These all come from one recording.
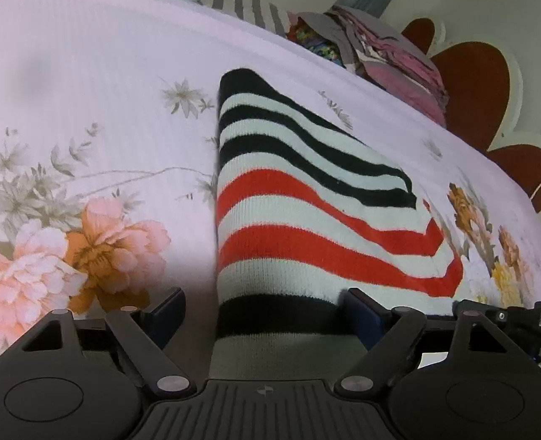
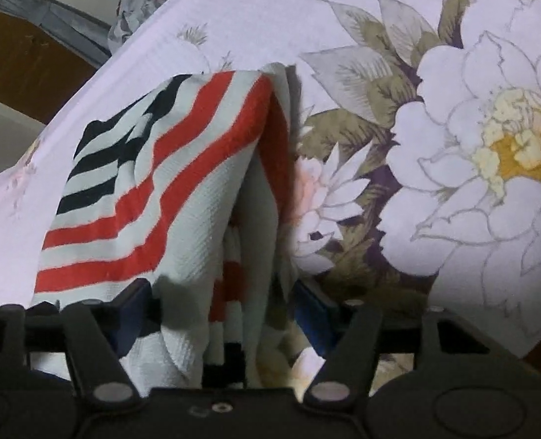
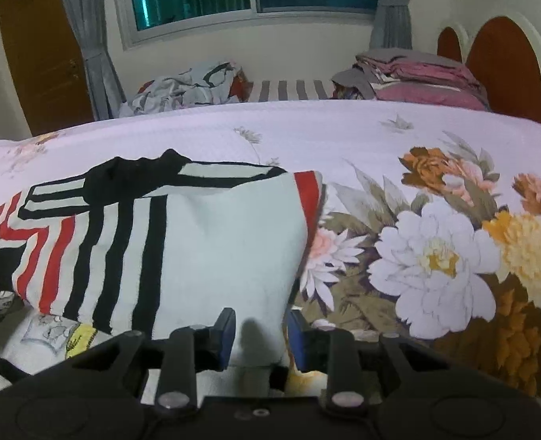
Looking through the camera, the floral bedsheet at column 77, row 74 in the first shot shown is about 19.9 cm away.
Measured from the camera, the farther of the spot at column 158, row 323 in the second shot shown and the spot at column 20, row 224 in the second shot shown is the spot at column 20, row 224 in the second shot shown.
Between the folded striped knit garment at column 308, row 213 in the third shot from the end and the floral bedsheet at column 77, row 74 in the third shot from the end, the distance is 21.1 cm.
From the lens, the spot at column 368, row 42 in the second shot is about 17.3 cm away.
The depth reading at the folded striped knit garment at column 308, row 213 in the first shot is 17.3 cm.
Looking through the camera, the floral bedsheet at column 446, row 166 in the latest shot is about 31.9 cm away.
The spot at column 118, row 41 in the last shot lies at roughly 154.5 cm from the camera.
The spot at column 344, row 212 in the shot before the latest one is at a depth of 15.7 cm.
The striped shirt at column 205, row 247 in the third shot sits 23.4 cm from the camera.
